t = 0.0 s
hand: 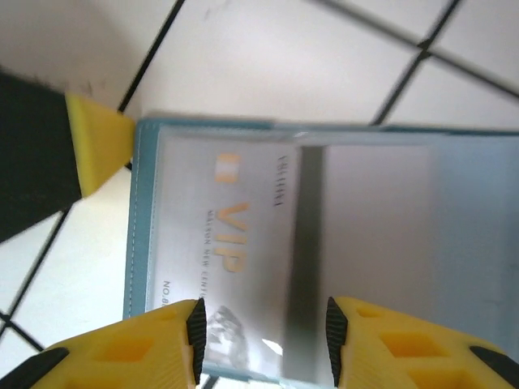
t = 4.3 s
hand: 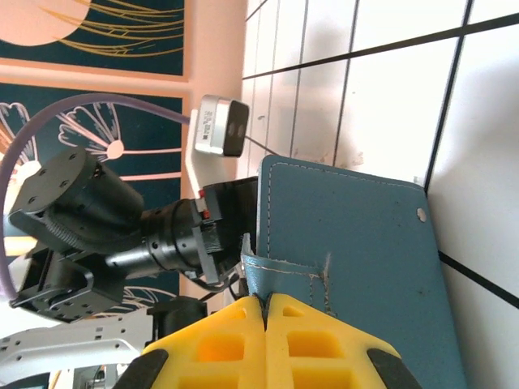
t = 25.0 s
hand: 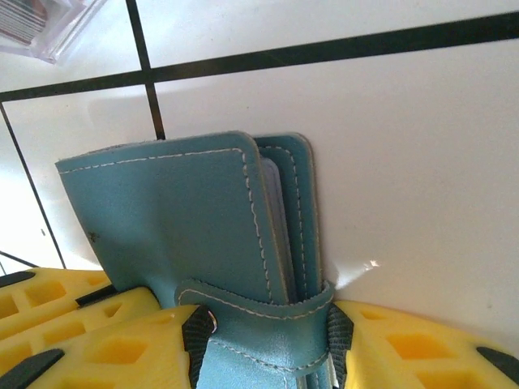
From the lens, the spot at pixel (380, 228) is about 7.6 centimeters away.
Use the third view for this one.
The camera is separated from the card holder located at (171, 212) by 8.7 centimeters.
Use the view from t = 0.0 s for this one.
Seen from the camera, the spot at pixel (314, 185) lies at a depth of 12.7 centimeters.
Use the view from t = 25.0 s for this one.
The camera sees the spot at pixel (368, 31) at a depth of 6.1 centimeters.
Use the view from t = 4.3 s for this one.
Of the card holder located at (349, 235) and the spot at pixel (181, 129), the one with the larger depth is the spot at pixel (181, 129).
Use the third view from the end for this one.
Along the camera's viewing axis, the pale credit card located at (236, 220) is 13.3 centimeters out.
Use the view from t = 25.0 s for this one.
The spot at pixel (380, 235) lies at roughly 7.6 centimeters from the camera.
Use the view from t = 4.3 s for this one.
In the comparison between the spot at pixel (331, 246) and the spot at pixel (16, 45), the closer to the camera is the spot at pixel (331, 246).
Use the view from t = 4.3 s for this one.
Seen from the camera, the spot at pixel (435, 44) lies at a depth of 15.4 centimeters.
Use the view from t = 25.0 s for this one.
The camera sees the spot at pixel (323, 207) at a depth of 8.1 centimeters.
